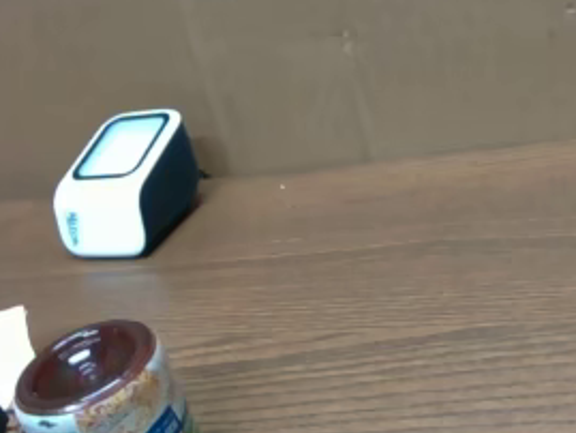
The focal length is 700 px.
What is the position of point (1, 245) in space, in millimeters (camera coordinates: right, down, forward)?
(-276, 27, 712)

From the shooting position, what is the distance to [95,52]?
0.702 metres

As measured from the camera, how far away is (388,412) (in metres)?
0.365

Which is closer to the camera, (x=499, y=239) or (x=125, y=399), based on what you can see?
(x=125, y=399)

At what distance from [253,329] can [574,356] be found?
0.669 feet

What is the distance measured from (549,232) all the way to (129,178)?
337 mm

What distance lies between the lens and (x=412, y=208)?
555 mm

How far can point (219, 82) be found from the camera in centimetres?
67.3

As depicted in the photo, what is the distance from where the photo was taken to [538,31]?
551 millimetres

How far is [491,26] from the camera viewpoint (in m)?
0.561

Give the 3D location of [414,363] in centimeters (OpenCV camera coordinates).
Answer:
(7.2, 8.3, 39.3)

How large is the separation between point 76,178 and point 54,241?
9.6 cm

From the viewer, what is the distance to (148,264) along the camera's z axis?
58.9cm

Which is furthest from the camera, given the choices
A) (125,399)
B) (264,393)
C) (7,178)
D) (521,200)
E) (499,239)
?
(7,178)

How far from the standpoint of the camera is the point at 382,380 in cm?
38.8

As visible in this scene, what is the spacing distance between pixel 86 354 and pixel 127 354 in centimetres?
2.1

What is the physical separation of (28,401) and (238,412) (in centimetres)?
12.2

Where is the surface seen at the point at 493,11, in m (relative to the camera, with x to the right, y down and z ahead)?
(0.171, -0.170, 0.555)

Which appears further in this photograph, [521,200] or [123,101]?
[123,101]

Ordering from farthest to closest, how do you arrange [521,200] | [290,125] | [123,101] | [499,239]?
[123,101], [290,125], [521,200], [499,239]

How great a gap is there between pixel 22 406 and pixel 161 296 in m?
0.223

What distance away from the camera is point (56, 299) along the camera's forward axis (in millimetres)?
577

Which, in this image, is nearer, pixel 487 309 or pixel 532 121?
pixel 487 309
